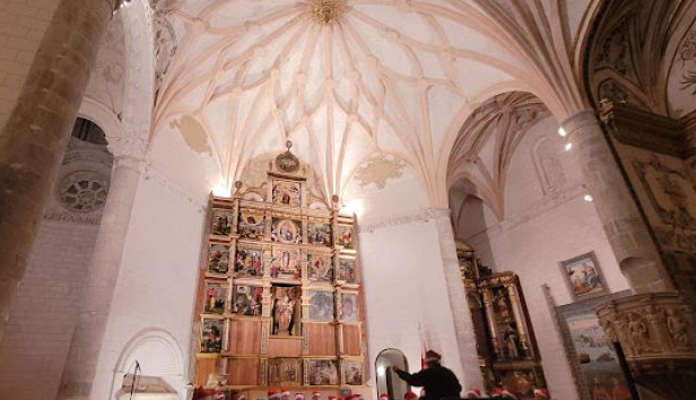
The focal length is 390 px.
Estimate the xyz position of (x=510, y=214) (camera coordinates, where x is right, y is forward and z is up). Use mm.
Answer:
(5961, 15266, -531)

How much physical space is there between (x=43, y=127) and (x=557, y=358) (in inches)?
553

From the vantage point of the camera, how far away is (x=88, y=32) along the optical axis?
401 cm

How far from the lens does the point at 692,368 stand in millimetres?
6142

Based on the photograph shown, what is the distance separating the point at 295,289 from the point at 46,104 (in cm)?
1008

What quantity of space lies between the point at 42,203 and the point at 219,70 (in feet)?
31.5

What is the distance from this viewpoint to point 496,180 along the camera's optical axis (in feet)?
51.2

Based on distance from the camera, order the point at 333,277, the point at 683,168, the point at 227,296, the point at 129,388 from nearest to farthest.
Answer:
the point at 129,388
the point at 683,168
the point at 227,296
the point at 333,277

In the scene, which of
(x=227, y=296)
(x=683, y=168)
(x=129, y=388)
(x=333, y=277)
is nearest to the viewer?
(x=129, y=388)

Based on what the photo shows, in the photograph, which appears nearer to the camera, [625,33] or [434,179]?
[625,33]

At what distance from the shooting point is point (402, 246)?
13.7 m

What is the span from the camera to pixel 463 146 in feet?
51.2

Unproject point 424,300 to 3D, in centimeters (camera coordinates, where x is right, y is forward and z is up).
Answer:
(234, 1270, -320)

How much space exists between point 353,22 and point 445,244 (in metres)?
7.87

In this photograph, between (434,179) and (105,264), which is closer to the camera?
(105,264)

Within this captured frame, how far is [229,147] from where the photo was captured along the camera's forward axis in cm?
1327

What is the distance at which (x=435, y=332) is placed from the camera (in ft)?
39.8

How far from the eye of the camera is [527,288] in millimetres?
13957

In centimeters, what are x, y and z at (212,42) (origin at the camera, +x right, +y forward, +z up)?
(-409, 1115, 471)

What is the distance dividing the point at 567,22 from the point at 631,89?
226 centimetres

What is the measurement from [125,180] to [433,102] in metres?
10.1

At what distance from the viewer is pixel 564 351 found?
12.3 meters

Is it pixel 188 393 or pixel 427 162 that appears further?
pixel 427 162
